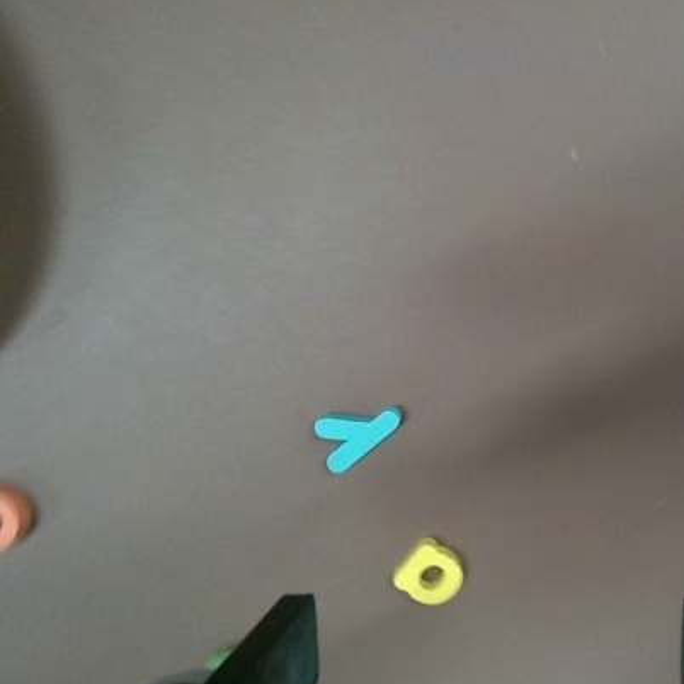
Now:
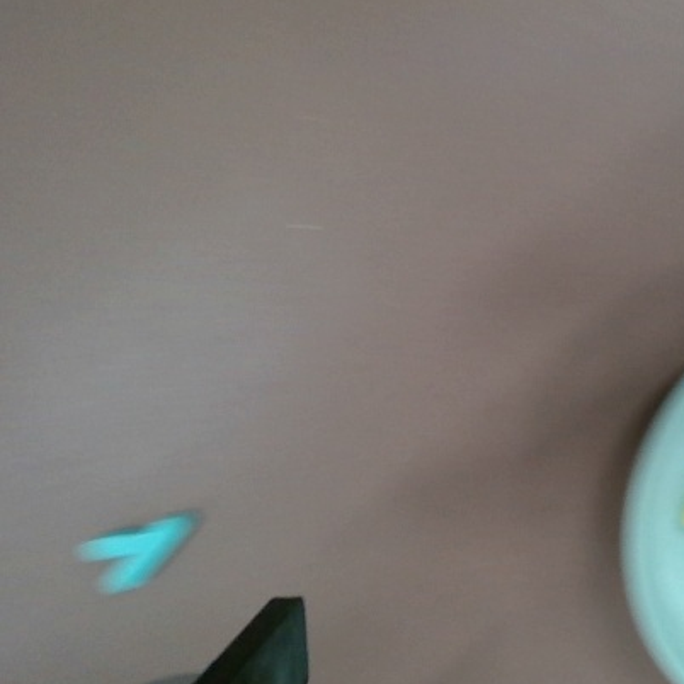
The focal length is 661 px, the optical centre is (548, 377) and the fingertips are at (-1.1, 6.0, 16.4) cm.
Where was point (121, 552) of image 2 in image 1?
[342, 434]
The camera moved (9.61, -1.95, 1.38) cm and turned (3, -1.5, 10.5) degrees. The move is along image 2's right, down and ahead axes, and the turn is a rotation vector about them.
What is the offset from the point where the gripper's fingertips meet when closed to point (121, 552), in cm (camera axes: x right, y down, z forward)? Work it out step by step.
Same point in image 1: (342, 434)
Lens distortion: small
Without the rotation = (342, 434) rotated by (-3, 1.5, -10.5) degrees = (376, 503)
Shift in x = 376 - 121 = 255 px
Pixels from centre = 376 - 548 = -172 px
Depth = (focal length · move right - pixels from centre · move ahead) / shift = (661 · 9.61 - (-172) · 1.38) / 255 = (6352.21 - (-237.36)) / 255 = 6589.57 / 255 = 25.8 cm
Right of the camera ≈ -16.9 cm
Down from the camera ≈ 6.9 cm
Offset = (right, down, depth) - fingertips = (-16.9, 6.9, 25.8) - (-1.1, 6.0, 16.4) = (-15.8, 0.9, 9.4) cm
Between the fingers? no
